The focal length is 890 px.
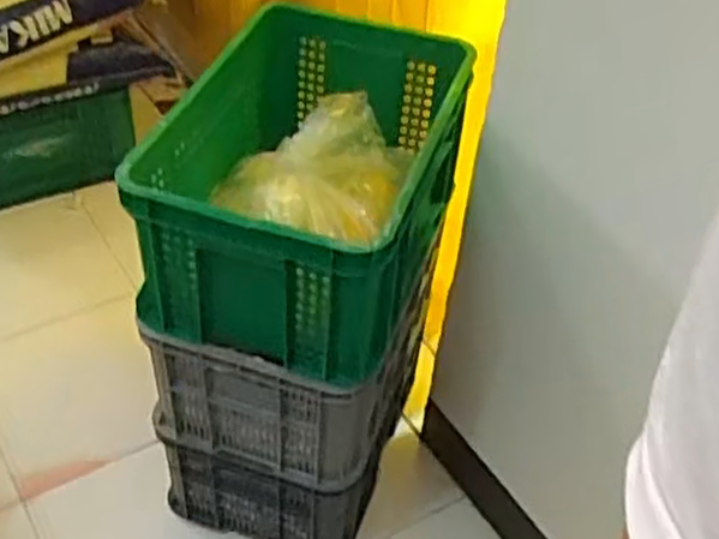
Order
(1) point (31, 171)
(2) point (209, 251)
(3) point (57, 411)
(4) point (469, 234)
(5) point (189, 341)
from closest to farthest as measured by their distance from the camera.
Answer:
(2) point (209, 251) → (5) point (189, 341) → (4) point (469, 234) → (3) point (57, 411) → (1) point (31, 171)

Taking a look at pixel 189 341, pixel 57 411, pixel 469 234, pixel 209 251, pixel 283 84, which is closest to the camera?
pixel 209 251

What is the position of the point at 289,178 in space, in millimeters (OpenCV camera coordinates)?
(-97, -125, 1233)

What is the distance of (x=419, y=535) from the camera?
4.916 ft

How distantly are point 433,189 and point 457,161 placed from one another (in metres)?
0.059

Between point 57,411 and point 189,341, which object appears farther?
point 57,411

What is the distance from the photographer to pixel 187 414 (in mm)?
1308

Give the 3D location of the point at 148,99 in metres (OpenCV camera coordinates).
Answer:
(-0.535, -0.430, 2.255)

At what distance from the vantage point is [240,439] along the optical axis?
1.295 m

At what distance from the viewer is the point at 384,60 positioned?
1367 millimetres

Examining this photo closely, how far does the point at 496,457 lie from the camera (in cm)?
167.7

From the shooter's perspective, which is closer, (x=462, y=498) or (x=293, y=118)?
(x=293, y=118)

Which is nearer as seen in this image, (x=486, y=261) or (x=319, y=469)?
(x=319, y=469)

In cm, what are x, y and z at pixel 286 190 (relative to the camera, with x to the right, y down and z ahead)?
(-10.0, -10.7, 121.5)

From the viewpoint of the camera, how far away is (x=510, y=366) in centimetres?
166.6

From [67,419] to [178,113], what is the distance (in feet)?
2.474

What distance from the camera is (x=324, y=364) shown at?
117.2 centimetres

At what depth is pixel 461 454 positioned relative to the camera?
1.573 metres

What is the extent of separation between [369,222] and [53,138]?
954mm

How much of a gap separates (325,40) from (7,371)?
0.904 metres

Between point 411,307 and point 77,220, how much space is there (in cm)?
85.0

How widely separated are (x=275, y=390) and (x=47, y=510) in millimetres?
571

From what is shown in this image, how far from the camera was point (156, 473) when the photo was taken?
1.517 meters
